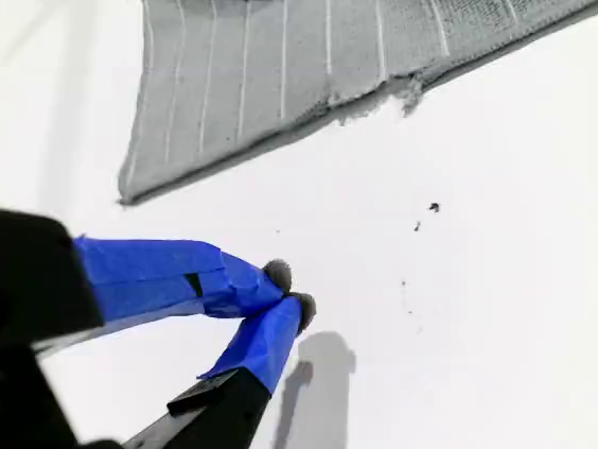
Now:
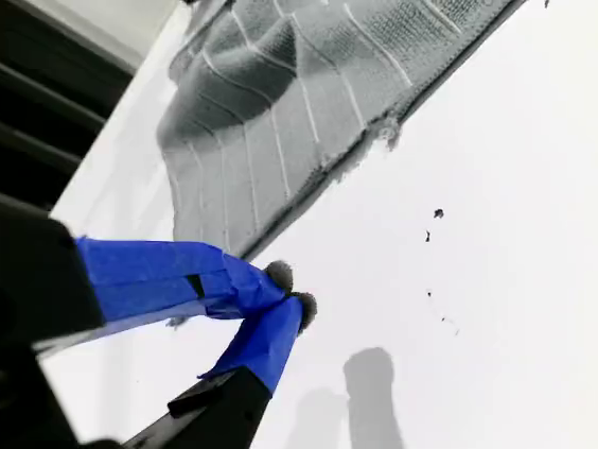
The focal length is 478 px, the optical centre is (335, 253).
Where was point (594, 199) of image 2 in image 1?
[581, 259]
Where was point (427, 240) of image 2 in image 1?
[416, 230]
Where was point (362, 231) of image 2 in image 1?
[352, 190]
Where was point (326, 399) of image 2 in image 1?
hidden
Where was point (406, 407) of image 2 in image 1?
[352, 377]
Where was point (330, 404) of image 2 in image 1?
hidden
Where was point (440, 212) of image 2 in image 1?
[436, 207]
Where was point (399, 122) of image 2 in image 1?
[422, 89]
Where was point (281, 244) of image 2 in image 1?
[262, 168]
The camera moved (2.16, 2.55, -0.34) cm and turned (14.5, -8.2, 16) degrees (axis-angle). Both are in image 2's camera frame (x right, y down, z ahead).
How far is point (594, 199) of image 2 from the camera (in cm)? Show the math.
In image 1: (581, 259)
Lens distortion: small
Corrected for the turn = (581, 259) rotated by (-14.5, 8.2, -16) degrees = (689, 300)
Shift in y = 300 − 199 = 101 px
Pixels from centre = 300 − 253 = 47 px
Depth = (focal length × move down − pixels from centre × move ahead) ÷ shift = (478 × 2.55 − 47 × (-0.34)) ÷ 101 = (1218.9 − (-15.98)) ÷ 101 = 1234.88 ÷ 101 = 12.2 cm
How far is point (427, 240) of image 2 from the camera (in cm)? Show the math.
In image 1: (416, 230)
Lens distortion: small
Corrected for the turn = (416, 230) rotated by (-14.5, 8.2, -16) degrees = (497, 320)
Shift in y = 320 − 240 = 80 px
Pixels from centre = 320 − 253 = 67 px
Depth = (focal length × move down − pixels from centre × move ahead) ÷ shift = (478 × 2.55 − 67 × (-0.34)) ÷ 80 = (1218.9 − (-22.78)) ÷ 80 = 1241.68 ÷ 80 = 15.5 cm
